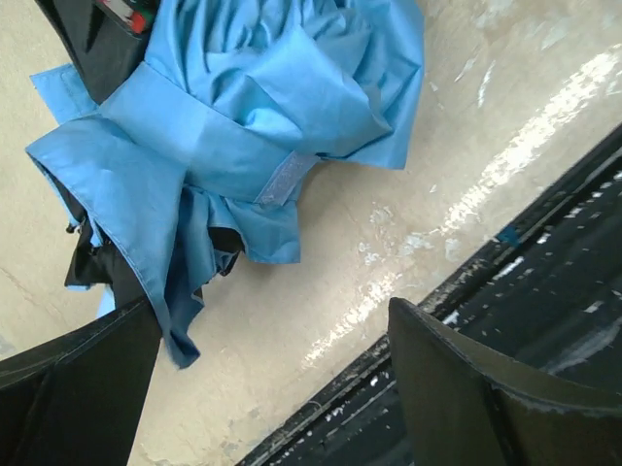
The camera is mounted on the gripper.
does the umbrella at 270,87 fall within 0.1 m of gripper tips Yes.
